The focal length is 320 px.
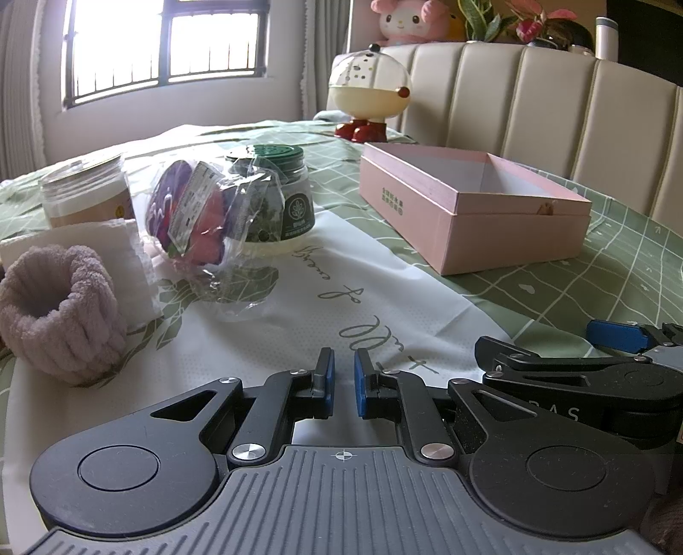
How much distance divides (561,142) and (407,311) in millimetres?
589

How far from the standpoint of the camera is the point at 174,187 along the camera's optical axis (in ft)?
0.686

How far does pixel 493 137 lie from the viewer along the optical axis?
25.39 inches

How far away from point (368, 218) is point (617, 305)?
10.36 inches

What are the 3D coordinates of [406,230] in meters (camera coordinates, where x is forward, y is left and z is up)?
(0.286, -0.057, 0.049)

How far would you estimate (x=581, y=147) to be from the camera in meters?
0.460

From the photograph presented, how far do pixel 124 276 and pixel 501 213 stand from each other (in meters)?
0.268

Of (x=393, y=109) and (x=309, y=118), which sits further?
(x=309, y=118)

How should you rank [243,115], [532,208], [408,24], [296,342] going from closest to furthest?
[296,342]
[532,208]
[408,24]
[243,115]

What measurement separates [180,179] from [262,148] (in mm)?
75

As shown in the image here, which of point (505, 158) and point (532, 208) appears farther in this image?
point (505, 158)

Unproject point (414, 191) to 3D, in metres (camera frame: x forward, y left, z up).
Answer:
(0.261, -0.061, 0.079)

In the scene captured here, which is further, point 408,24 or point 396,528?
point 408,24

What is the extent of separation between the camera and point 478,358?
0.532 feet

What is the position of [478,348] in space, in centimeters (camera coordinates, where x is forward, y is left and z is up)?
(16.2, -7.4, -3.5)

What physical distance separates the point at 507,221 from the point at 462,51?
719 millimetres

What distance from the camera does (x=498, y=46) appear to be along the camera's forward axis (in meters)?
0.548

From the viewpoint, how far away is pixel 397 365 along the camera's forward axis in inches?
6.55

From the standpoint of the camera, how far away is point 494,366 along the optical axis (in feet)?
0.466

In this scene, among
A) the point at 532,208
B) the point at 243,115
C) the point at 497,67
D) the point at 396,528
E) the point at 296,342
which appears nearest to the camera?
the point at 396,528

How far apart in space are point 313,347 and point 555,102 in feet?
2.254

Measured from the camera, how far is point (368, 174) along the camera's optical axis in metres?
0.357

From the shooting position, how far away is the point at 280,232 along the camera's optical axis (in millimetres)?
243
